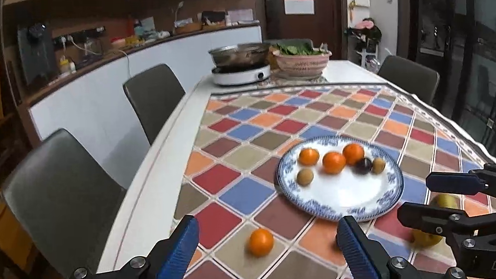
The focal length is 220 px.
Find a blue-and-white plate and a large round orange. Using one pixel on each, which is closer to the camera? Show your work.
Blue-and-white plate: at (333, 198), depth ~ 32.2 cm
Large round orange: at (261, 240), depth ~ 25.0 cm
Depths: 25.0 < 32.2
Closer: large round orange
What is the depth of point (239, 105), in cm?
66.5
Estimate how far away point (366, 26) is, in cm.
179.8
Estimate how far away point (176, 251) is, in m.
0.084
